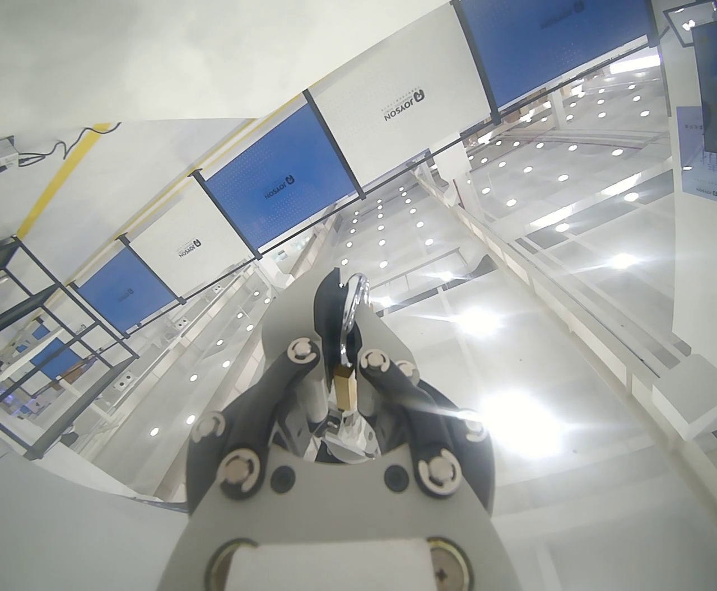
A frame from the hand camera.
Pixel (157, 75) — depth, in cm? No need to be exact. Roughly 18 cm from the viewpoint.
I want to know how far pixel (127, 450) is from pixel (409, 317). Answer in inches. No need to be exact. The distance is about 312 in.
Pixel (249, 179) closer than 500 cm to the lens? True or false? True.
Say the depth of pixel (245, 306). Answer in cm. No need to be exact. 859 cm.
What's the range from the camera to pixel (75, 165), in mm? Roughly 1354 mm.
